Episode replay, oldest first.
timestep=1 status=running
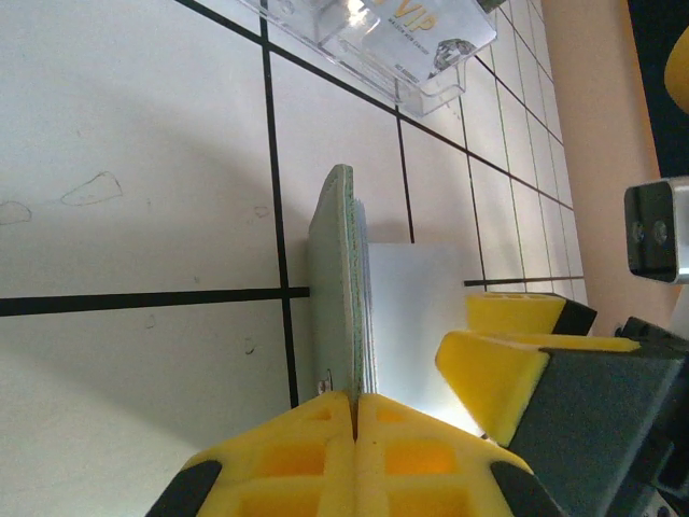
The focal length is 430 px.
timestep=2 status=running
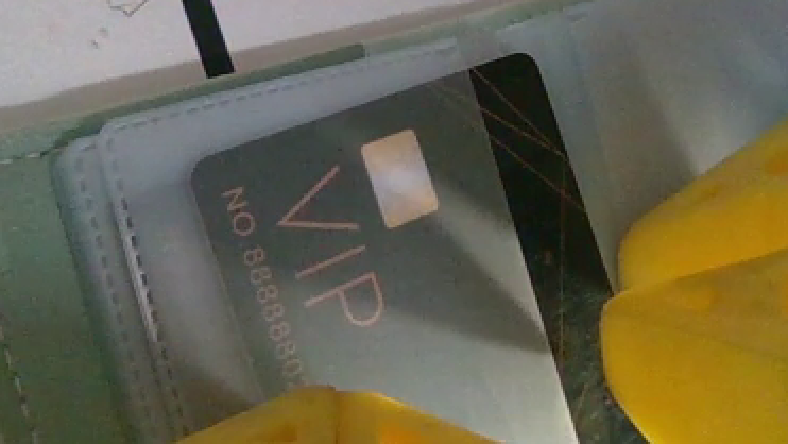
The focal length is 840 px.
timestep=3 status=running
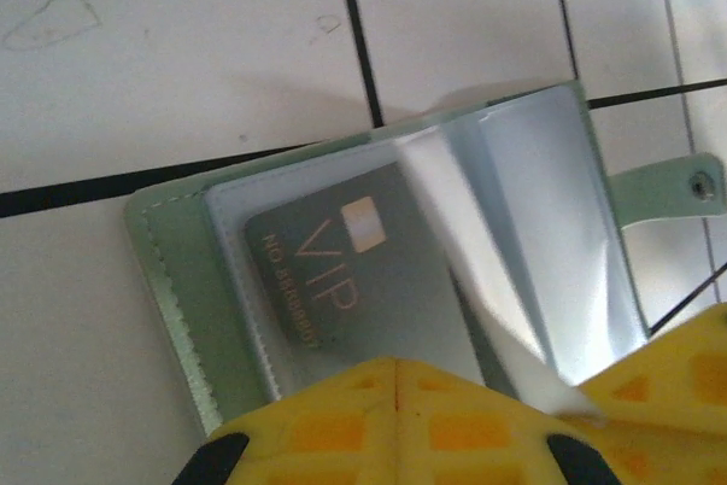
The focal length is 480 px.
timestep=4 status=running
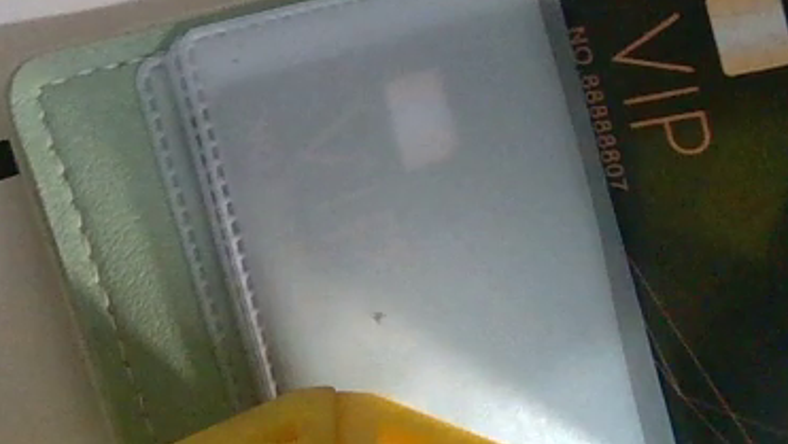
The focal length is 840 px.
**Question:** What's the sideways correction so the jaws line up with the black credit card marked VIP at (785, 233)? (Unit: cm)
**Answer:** 5.5 centimetres right

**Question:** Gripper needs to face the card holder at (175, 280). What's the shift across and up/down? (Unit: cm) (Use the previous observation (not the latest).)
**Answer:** 4.0 centimetres left, 2.1 centimetres up

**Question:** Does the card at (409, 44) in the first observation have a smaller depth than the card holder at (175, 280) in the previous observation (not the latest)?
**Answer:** nope

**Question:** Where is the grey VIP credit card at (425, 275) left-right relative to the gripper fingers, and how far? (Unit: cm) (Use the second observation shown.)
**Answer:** 1.2 centimetres right

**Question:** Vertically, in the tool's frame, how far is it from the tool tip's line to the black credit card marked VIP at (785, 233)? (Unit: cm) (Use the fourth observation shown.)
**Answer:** 1.7 centimetres up

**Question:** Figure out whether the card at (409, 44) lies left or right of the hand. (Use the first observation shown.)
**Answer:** right

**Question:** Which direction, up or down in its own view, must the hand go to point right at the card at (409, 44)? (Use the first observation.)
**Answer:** up

